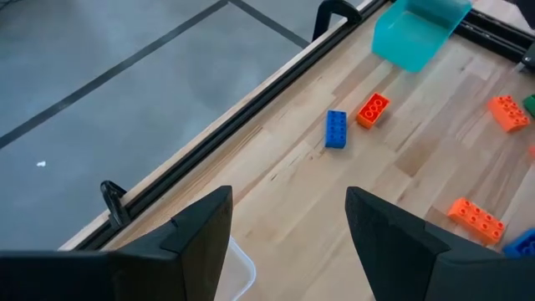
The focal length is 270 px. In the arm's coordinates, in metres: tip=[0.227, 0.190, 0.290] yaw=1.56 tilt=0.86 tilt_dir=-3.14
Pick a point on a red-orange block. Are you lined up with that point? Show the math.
Red-orange block: at (469, 216)
Going straight down, the gripper lands at: (280, 273)
Gap right in the image ~ 0.273 m
Gap up in the image ~ 0.073 m
Image right, in the arm's axes = (cos(yaw), sin(yaw)) = (cos(1.56), sin(1.56)) = (0.011, 1.000)
Image up, in the arm's axes = (-sin(yaw), cos(yaw)) = (-1.000, 0.011)
Move = gap right * image right + gap up * image up = 0.273 * (0.011, 1.000) + 0.073 * (-1.000, 0.011) = (-0.070, 0.274) m
Goal = tip + move = (0.227, 0.190) + (-0.070, 0.274) = (0.157, 0.464) m
Distance to move = sqrt((-0.070)**2 + 0.274**2) = 0.283 m
Lined up (within 0.02 m)? 0.283 >= 0.02, so no
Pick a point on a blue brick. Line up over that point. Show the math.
Blue brick: at (337, 117)
Going straight down, the gripper lands at: (280, 273)
Gap right in the image ~ 0.101 m
Gap up in the image ~ 0.243 m
Image right, in the arm's axes = (cos(yaw), sin(yaw)) = (cos(1.56), sin(1.56)) = (0.011, 1.000)
Image up, in the arm's axes = (-sin(yaw), cos(yaw)) = (-1.000, 0.011)
Move = gap right * image right + gap up * image up = 0.101 * (0.011, 1.000) + 0.243 * (-1.000, 0.011) = (-0.242, 0.104) m
Goal = tip + move = (0.227, 0.190) + (-0.242, 0.104) = (-0.015, 0.294) m
Distance to move = sqrt((-0.242)**2 + 0.104**2) = 0.263 m
Lined up already (within 0.02 m)? 0.263 >= 0.02, so no
